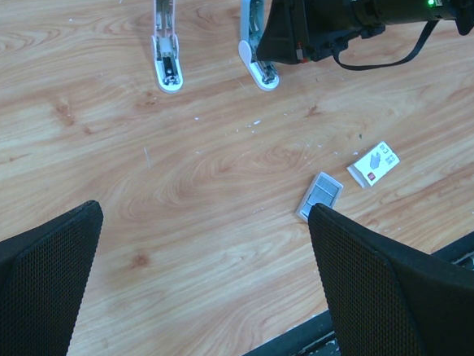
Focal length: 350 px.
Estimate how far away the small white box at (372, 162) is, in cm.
38.9
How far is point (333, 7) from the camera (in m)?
0.28
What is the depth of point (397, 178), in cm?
41.8
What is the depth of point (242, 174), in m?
0.38
